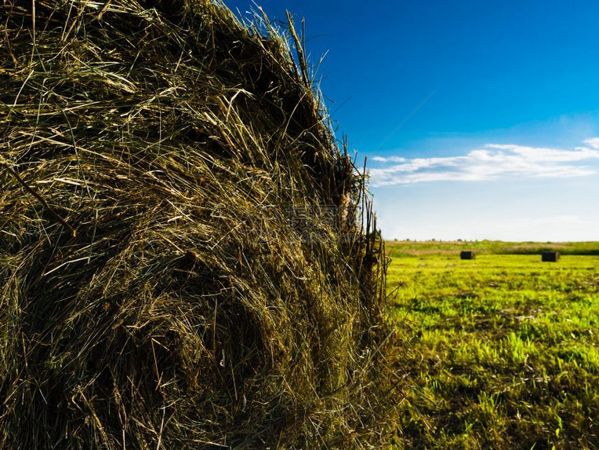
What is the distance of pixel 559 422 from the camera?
2.79 metres

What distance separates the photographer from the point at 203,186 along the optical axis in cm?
221

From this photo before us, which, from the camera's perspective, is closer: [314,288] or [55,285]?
[55,285]

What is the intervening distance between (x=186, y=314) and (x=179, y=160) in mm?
803

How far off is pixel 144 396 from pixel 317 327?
3.11 feet

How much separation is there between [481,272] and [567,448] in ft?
34.4

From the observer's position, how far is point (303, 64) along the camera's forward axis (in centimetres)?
250

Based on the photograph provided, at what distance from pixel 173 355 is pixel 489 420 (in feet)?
7.16

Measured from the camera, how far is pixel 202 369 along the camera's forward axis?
214 cm

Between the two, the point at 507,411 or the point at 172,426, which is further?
the point at 507,411

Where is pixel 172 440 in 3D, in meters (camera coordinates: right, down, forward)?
(-0.64, 1.08, 2.09)

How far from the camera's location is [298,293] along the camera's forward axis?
2.33m

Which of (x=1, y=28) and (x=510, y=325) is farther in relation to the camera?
(x=510, y=325)

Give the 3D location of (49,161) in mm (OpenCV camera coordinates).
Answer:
(-1198, -305, 1993)

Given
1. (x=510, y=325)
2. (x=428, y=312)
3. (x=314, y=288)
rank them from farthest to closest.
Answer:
1. (x=428, y=312)
2. (x=510, y=325)
3. (x=314, y=288)

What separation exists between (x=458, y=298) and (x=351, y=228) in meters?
5.58

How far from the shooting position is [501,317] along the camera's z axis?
5.76m

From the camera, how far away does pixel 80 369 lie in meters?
1.95

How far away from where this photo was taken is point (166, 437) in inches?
81.8

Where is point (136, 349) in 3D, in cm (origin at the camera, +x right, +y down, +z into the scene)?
(-80, 61, 204)

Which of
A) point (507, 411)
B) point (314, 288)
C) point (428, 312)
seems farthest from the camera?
point (428, 312)

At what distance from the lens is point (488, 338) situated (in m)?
4.72

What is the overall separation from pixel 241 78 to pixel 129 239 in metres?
1.12
